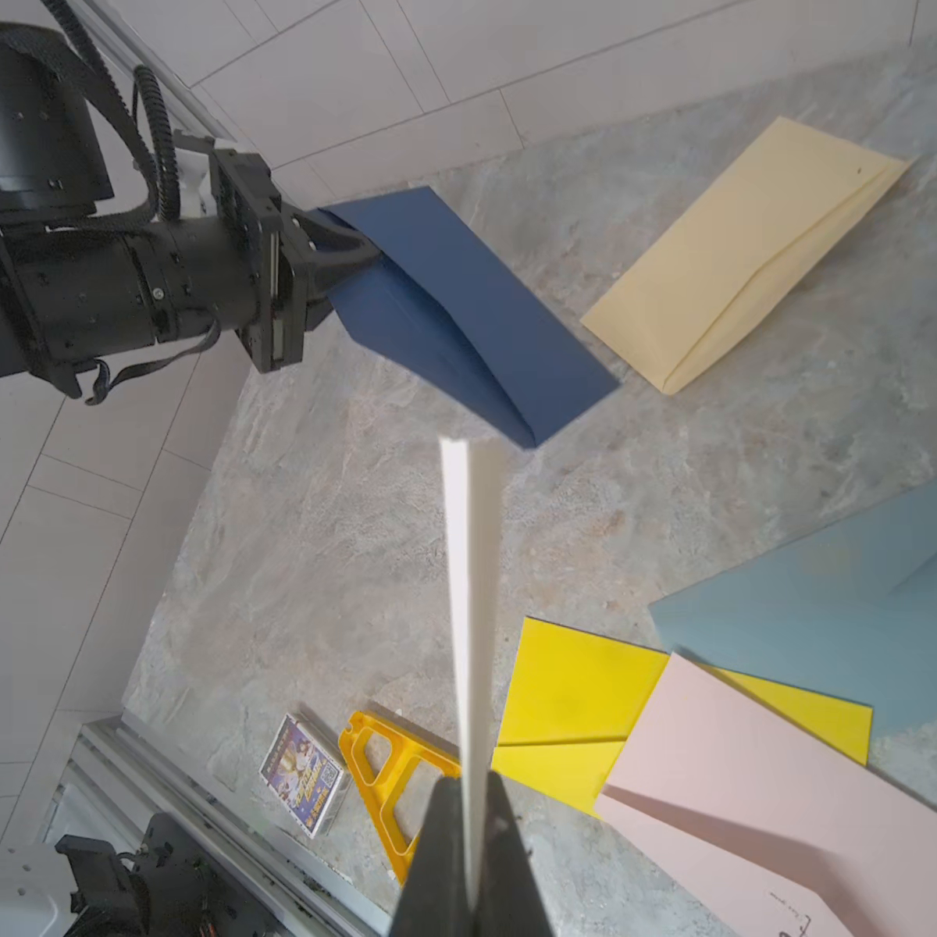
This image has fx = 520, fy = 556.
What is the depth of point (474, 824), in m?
0.072
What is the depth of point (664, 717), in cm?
35.0
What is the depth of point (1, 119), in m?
0.215
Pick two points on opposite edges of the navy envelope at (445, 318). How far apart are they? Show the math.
Real size ≈ 22.2 cm
Edges: (335, 205), (556, 432)
Size in pixels = √((556 - 335)² + (432 - 205)²) = 317 px
